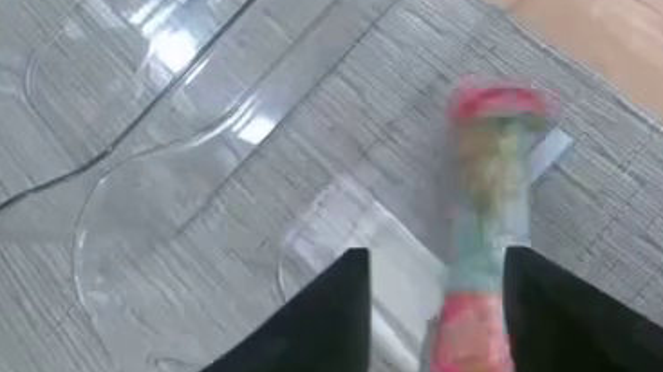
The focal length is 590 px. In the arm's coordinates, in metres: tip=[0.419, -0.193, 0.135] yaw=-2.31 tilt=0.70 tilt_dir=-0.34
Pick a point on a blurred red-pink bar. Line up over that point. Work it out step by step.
Blurred red-pink bar: at (477, 277)
Where the gripper would land: (513, 307)
Error right in the image ~ -0.012 m
Error up in the image ~ 0.012 m
Image right, in the arm's axes = (cos(yaw), sin(yaw)) = (cos(-2.31), sin(-2.31)) = (-0.674, -0.739)
Image up, in the arm's axes = (-sin(yaw), cos(yaw)) = (0.739, -0.674)
Move = error right * image right + error up * image up = -0.012 * (-0.674, -0.739) + 0.012 * (0.739, -0.674) = (0.017, 0.001) m
New position = tip + move = (0.419, -0.193) + (0.017, 0.001) = (0.436, -0.192) m
Length of the move = sqrt(0.017**2 + 0.001**2) = 0.017 m
Lined up before moving (within 0.02 m)? 0.017 < 0.02, so yes
